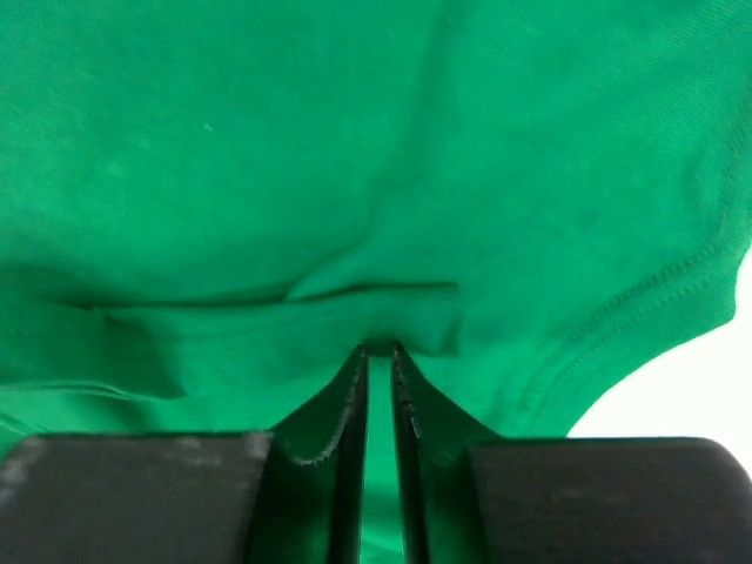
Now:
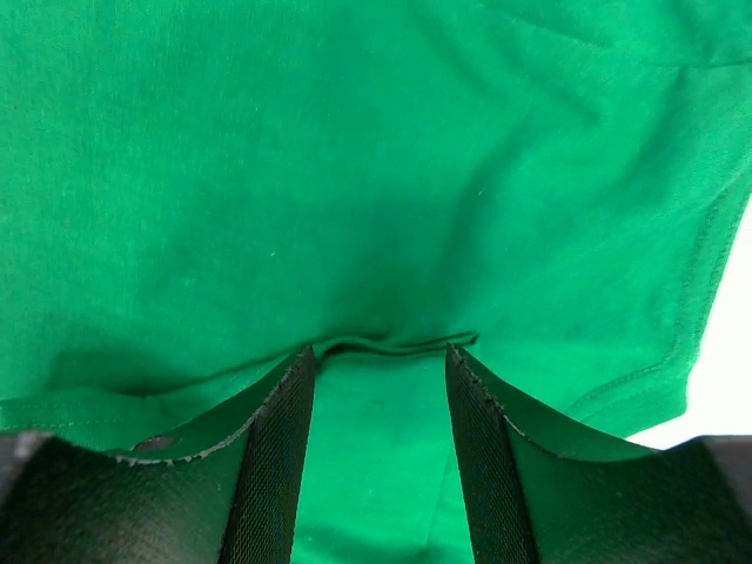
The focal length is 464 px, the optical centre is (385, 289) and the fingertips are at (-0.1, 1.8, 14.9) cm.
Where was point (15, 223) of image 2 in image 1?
out of view
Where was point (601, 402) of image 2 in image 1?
[624, 312]
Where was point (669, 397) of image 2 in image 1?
[711, 300]
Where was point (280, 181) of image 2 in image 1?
[203, 27]
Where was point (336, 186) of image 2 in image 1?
[272, 30]
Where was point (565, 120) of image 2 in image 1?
out of view
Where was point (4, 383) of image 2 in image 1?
out of view
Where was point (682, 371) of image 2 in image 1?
[728, 264]
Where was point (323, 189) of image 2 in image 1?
[257, 36]
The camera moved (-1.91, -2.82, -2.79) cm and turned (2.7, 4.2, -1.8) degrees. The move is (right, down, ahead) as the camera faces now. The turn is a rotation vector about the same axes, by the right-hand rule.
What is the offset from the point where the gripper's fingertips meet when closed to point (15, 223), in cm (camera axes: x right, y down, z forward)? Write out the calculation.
In image 1: out of view, so can't triangulate
Depth ≈ 14.0 cm
Right of the camera = (x - centre x) · depth / focal length = (15 - 385) · 14.0 / 464 = -11.2 cm
Down from the camera = (y - centre y) · depth / focal length = (223 - 289) · 14.0 / 464 = -2.0 cm
Offset = (right, down, depth) - fingertips = (-11.2, -2.0, 14.0) - (-0.1, 1.8, 14.9) = (-11.1, -3.8, -0.9) cm
Would the fingertips close on that exact spot? no
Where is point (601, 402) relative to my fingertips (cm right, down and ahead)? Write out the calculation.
In image 1: (624, 312)
Lens distortion: small
With the camera's turn undone = (624, 312) rotated by (-2.7, -4.2, 1.8) degrees = (582, 340)
Disparity in y = 340 - 402 = -62 px
Pixels from centre = 340 - 289 = 51 px
Depth = (focal length · move down - pixels from centre · move ahead) / disparity = (464 · (-2.82) - 51 · (-2.79)) / (-62) = (-1308.48 - (-142.29)) / (-62) = -1166.19 / (-62) = 18.8 cm
Right of the camera = (x - centre x) · depth / focal length = (601 - 385) · 18.8 / 464 = 8.8 cm
Down from the camera = (y - centre y) · depth / focal length = (402 - 289) · 18.8 / 464 = 4.6 cm
Offset = (right, down, depth) - fingertips = (8.8, 4.6, 18.8) - (-0.1, 1.8, 14.9) = (8.9, 2.8, 3.9) cm
Would the fingertips close on that exact spot? no
